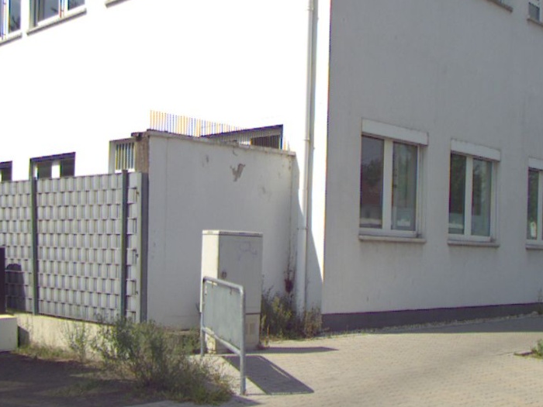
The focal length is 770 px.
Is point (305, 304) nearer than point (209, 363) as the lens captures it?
No

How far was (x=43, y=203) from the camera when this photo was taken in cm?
1156

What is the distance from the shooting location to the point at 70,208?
11143 millimetres

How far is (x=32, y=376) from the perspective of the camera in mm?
8668

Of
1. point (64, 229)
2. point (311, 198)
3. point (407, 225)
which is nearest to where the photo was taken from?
point (64, 229)

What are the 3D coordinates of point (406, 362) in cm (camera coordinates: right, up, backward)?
(157, -180, -918)

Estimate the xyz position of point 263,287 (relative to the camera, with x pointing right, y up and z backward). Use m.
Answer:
(-0.11, -1.01, -9.66)

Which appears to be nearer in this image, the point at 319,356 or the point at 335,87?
the point at 319,356

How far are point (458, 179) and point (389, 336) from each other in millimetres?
6805

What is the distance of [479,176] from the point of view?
57.6ft

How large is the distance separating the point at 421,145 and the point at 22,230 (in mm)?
7093

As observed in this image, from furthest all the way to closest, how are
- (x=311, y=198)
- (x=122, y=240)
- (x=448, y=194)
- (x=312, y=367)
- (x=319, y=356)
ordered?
1. (x=448, y=194)
2. (x=311, y=198)
3. (x=122, y=240)
4. (x=319, y=356)
5. (x=312, y=367)

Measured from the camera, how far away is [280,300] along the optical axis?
11.4 m

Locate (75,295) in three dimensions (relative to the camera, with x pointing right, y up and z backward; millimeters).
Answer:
(-2652, -1196, -10162)

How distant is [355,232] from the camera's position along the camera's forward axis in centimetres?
1237

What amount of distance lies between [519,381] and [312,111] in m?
5.35

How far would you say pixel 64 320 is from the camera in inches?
431

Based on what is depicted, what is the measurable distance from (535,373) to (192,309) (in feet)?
14.4

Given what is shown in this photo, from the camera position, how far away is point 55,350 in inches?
427

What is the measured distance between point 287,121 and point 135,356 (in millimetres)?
6108

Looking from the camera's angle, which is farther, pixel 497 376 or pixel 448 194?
pixel 448 194

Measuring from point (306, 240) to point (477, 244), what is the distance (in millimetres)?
4720

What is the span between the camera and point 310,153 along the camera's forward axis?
12089mm
